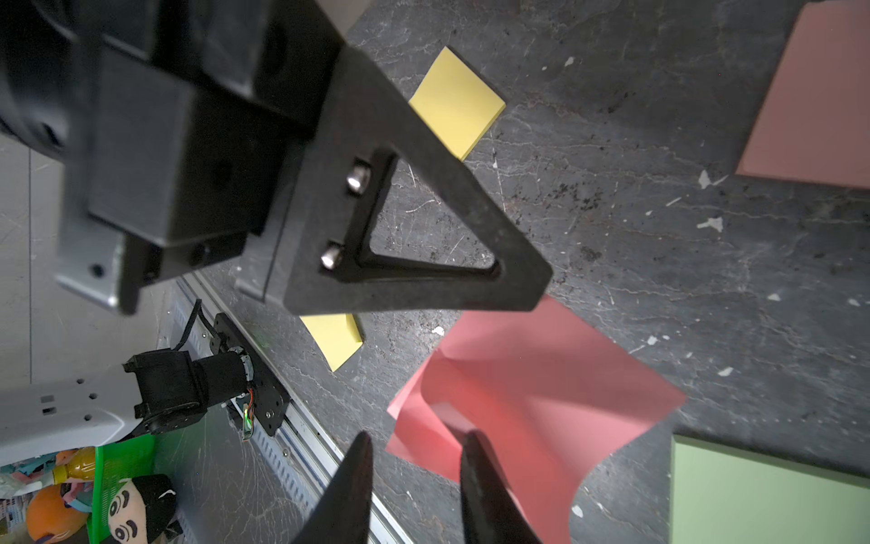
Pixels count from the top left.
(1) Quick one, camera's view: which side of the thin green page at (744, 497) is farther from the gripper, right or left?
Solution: right
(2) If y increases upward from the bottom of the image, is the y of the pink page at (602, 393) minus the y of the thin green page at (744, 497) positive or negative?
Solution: positive
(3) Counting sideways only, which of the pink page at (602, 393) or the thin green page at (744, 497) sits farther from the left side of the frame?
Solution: the thin green page
